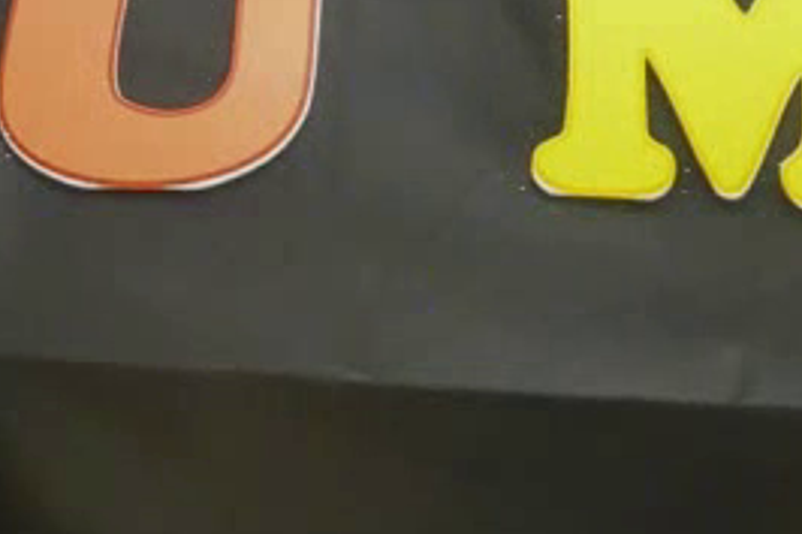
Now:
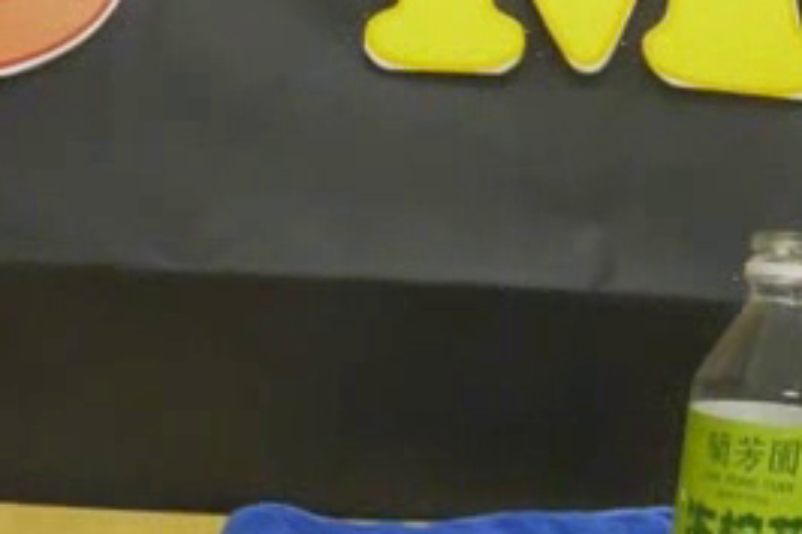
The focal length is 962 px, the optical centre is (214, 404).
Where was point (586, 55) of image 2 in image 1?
[730, 183]
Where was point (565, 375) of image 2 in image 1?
[705, 477]
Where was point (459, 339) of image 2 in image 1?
[615, 445]
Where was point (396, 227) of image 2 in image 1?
[562, 343]
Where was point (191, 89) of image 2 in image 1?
[375, 208]
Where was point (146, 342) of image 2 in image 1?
[334, 443]
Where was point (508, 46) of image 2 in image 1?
[660, 174]
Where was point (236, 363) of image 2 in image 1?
[416, 464]
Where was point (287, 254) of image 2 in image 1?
[465, 366]
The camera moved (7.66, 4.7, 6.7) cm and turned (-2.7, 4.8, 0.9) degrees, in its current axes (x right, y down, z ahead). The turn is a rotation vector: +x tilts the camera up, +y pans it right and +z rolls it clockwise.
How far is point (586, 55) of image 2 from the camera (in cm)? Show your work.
Same point in image 1: (730, 183)
Lens distortion: too large to triangulate
Depth ≈ 60.2 cm
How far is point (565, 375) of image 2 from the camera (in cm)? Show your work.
Same point in image 1: (705, 477)
Lens distortion: too large to triangulate
Depth ≈ 62.5 cm
